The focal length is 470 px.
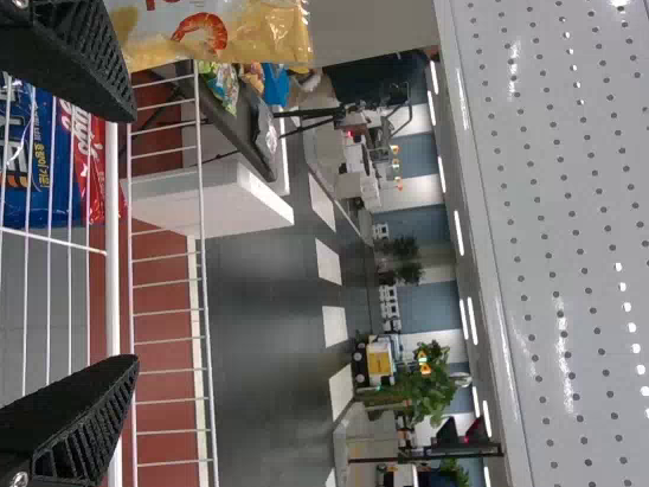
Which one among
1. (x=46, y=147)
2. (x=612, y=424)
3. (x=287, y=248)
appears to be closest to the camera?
(x=612, y=424)

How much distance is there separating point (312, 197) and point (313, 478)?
304.3 centimetres

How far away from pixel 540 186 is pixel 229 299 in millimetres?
2920

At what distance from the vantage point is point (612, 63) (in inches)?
15.65

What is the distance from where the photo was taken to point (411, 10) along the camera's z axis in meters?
2.09

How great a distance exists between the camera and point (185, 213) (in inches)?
80.07

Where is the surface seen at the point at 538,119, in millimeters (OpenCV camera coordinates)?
(184, -108, 400)

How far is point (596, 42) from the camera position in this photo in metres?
0.40

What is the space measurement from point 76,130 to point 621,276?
1.651 feet

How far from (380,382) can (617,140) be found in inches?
265.96

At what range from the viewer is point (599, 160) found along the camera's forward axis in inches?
15.22

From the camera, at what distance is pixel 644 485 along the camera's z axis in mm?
340

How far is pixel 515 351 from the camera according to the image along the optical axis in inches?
14.64

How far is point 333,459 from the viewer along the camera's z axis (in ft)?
16.70

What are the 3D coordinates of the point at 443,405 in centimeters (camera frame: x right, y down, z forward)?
(167.8, 229.7, 660.7)

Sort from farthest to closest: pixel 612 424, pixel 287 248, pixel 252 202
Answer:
pixel 287 248 > pixel 252 202 > pixel 612 424

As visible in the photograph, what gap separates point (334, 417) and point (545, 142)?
212.66 inches

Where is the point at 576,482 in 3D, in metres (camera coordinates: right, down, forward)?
(0.188, 0.179, 0.348)

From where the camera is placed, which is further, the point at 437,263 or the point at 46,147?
the point at 437,263

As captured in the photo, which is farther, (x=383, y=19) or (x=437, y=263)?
(x=437, y=263)

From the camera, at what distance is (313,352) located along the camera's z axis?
4925 mm

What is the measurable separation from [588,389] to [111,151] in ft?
1.57

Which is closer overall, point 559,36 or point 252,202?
point 559,36
